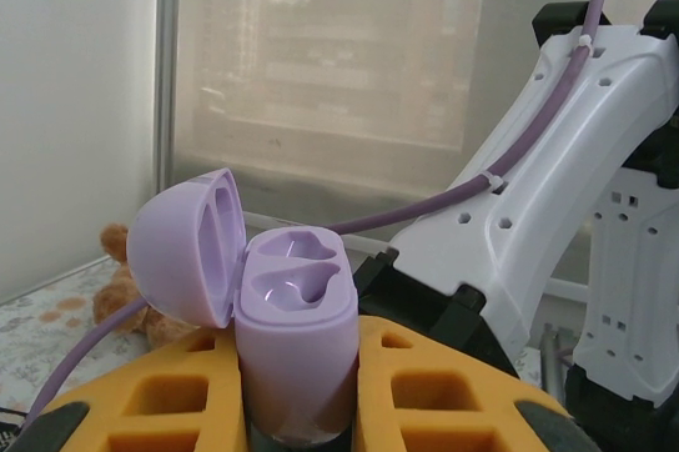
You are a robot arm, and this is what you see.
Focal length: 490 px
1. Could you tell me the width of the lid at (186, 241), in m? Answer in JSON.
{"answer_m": 0.021}
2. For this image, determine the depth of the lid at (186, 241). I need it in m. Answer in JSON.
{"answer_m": 0.076}
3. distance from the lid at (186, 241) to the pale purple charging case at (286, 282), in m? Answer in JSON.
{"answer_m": 0.018}
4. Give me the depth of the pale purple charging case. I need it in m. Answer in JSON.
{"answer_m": 0.082}
